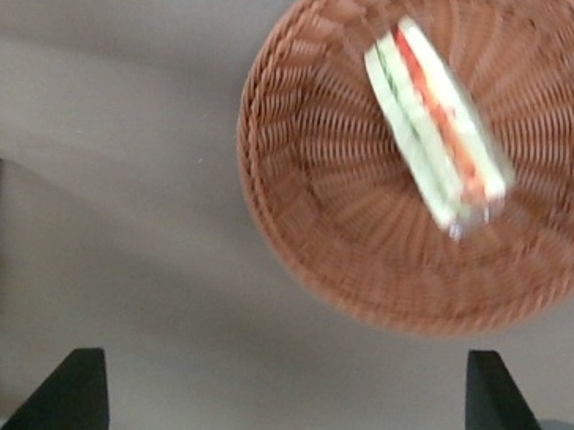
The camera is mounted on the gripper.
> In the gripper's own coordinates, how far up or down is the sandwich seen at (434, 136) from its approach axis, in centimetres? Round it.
up by 3 centimetres
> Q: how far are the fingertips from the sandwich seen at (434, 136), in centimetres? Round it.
25 centimetres
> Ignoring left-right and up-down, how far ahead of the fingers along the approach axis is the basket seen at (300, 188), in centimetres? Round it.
33 centimetres
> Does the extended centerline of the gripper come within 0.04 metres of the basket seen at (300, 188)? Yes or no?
yes
